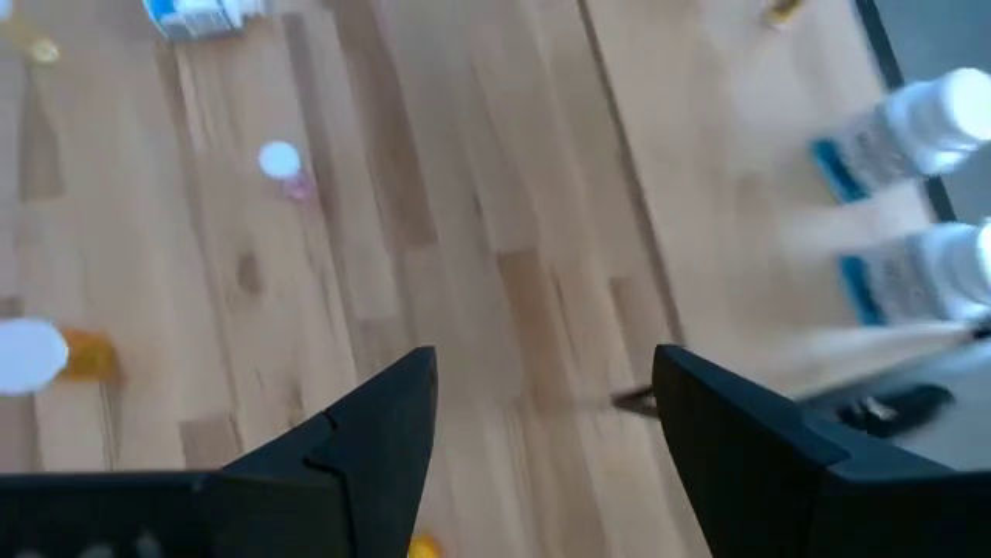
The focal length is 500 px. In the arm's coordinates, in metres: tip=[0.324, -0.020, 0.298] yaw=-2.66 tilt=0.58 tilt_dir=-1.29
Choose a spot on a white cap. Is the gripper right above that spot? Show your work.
White cap: at (33, 341)
Where the gripper would land: (467, 380)
Offset right in the image: about -0.273 m
Offset up in the image: about 0.020 m
Image right, in the arm's axes = (cos(yaw), sin(yaw)) = (cos(-2.66), sin(-2.66)) = (-0.886, -0.463)
Image up, in the arm's axes = (-sin(yaw), cos(yaw)) = (0.463, -0.886)
Move = offset right * image right + offset up * image up = -0.273 * (-0.886, -0.463) + 0.020 * (0.463, -0.886) = (0.251, 0.109) m
Goal = tip + move = (0.324, -0.020) + (0.251, 0.109) = (0.575, 0.089) m
Distance to move = sqrt(0.251^2 + 0.109^2) = 0.274 m
Lined up (within 0.02 m)? 0.274 >= 0.02, so no
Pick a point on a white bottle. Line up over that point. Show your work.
White bottle: at (906, 141)
Where the gripper would land: (467, 380)
Offset right in the image: about 0.217 m
Offset up in the image: about 0.122 m
Image right, in the arm's axes = (cos(yaw), sin(yaw)) = (cos(-2.66), sin(-2.66)) = (-0.886, -0.463)
Image up, in the arm's axes = (-sin(yaw), cos(yaw)) = (0.463, -0.886)
Move = offset right * image right + offset up * image up = 0.217 * (-0.886, -0.463) + 0.122 * (0.463, -0.886) = (-0.136, -0.209) m
Goal = tip + move = (0.324, -0.020) + (-0.136, -0.209) = (0.188, -0.229) m
Distance to move = sqrt((-0.136)^2 + (-0.209)^2) = 0.249 m
Lined up to begin with (within 0.02 m)? 0.249 >= 0.02, so no
